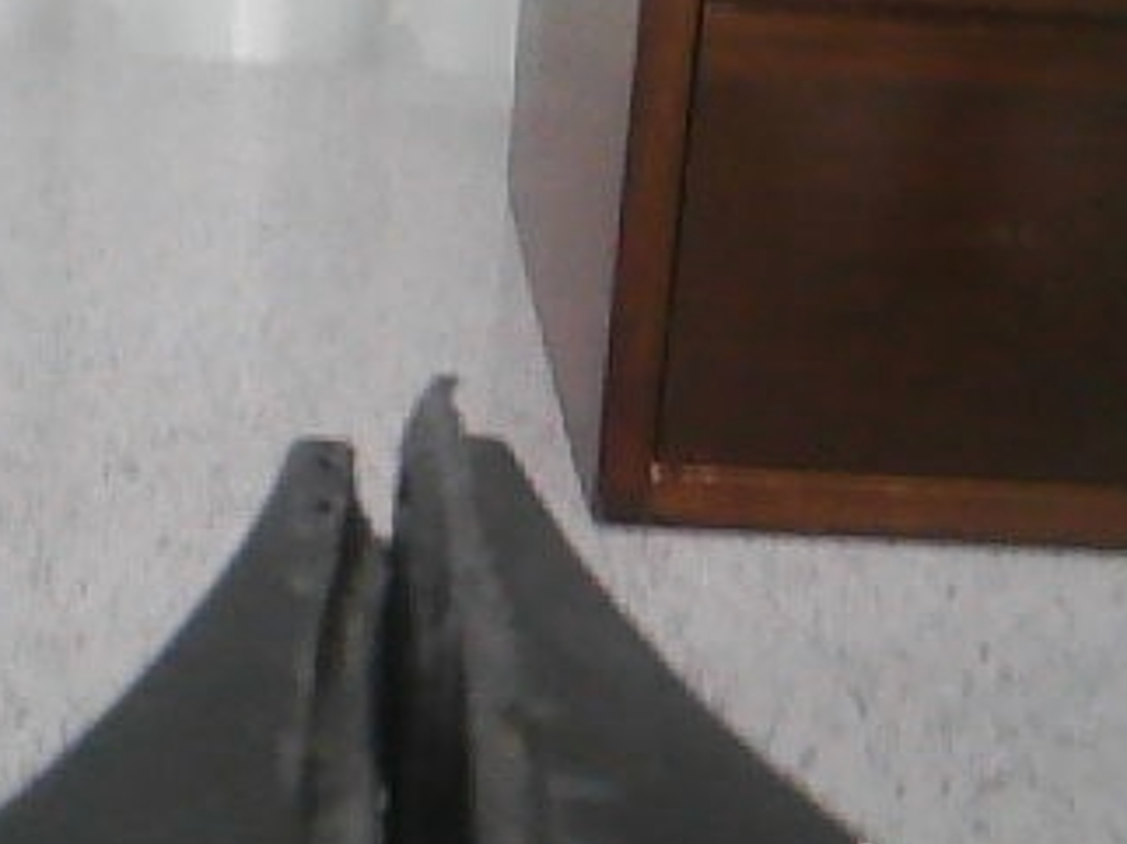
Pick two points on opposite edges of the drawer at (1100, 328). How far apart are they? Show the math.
True size ≈ 10.1 cm
Edges: (1088, 490), (1125, 29)
Apparent size = √((1125 − 1088)² + (490 − 29)²) = 462 px
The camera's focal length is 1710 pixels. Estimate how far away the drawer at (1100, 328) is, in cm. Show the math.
Depth = focal length × true size / apparent size = 1710 × 10.1 / 462 = 37.4 cm
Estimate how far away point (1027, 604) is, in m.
0.354
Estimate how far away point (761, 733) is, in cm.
30.6
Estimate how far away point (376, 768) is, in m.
0.095
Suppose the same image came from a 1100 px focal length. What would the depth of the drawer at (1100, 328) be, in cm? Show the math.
Depth = focal length × true size / apparent size = 1100 × 10.1 / 462 = 24.0 cm
